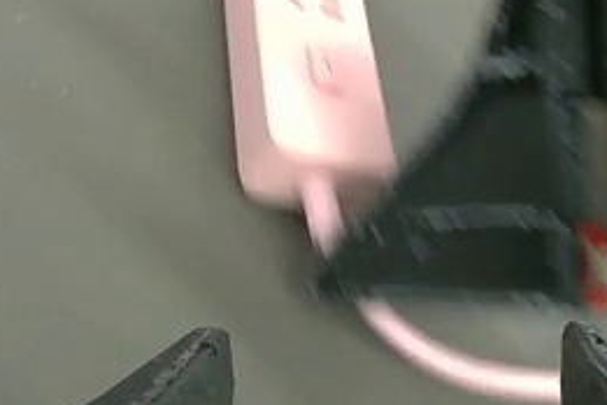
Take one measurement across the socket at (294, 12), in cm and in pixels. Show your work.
True span ≈ 5.0 cm
Edge pixels: (226, 19), (362, 6)
Span in the image = √((362 − 226)² + (19 − 6)²) = 137 px
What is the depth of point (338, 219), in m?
0.277
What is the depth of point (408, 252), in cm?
24.6
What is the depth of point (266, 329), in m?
0.261
